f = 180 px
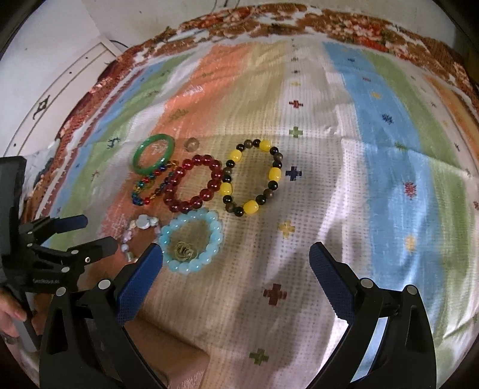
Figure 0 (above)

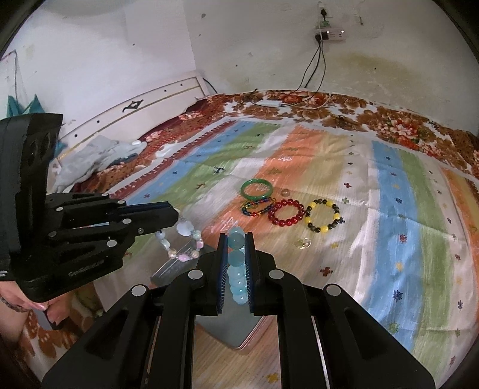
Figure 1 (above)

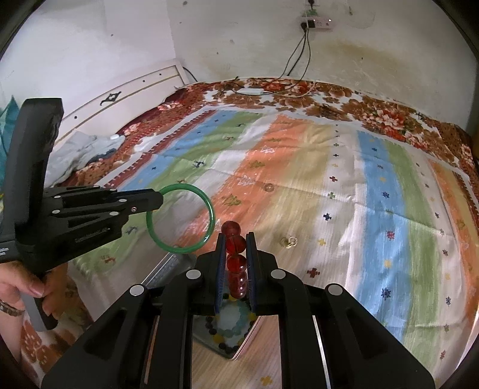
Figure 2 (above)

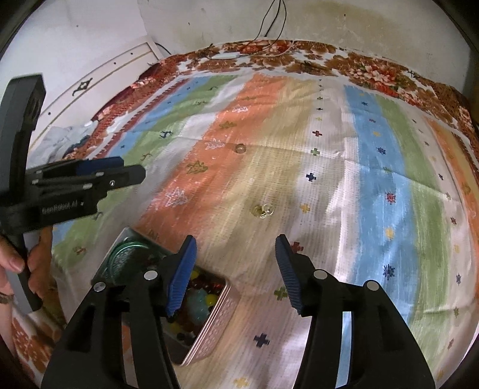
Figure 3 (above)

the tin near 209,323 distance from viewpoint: 5 in
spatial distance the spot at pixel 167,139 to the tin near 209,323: 15 in
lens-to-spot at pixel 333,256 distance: 7 in
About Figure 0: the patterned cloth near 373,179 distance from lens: 6 in
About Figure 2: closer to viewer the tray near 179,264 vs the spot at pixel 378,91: The tray near 179,264
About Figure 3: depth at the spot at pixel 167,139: 15 in
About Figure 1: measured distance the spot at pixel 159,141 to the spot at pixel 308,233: 30 in
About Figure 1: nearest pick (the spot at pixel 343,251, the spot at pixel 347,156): The spot at pixel 343,251
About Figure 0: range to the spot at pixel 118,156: 11 in
